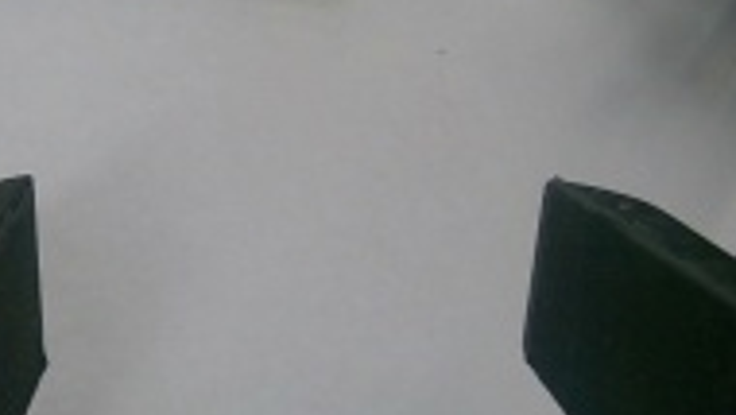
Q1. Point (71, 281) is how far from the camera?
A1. About 16.2 centimeters.

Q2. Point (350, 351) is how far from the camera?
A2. About 19.3 centimeters.

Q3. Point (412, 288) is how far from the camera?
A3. About 21.3 centimeters.

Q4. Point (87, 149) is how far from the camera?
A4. About 17.9 centimeters.

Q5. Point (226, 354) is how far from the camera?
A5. About 17.4 centimeters.

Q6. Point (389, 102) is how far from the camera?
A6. About 24.3 centimeters.

